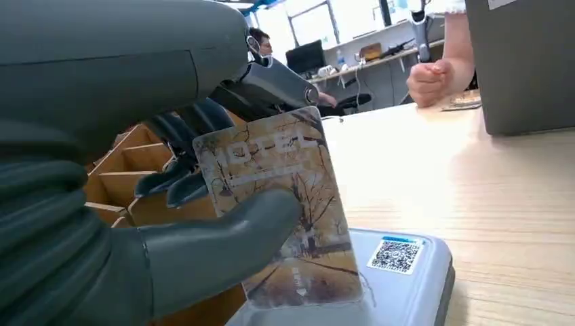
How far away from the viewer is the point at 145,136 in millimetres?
236

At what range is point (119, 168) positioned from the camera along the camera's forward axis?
0.219 meters

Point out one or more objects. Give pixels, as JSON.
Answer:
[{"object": "glossy printed plastic card", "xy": [321, 216]}]

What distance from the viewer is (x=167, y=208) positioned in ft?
0.473
